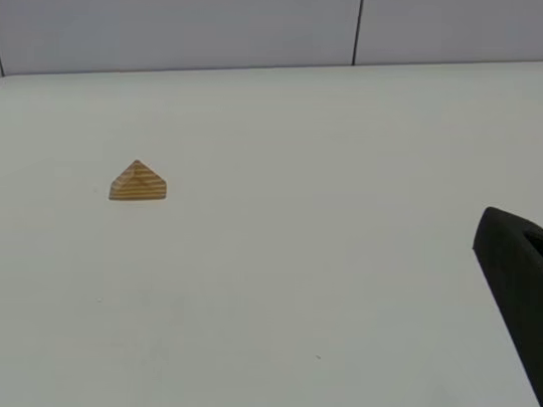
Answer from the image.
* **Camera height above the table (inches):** 12.6
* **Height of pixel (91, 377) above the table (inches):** 0.0
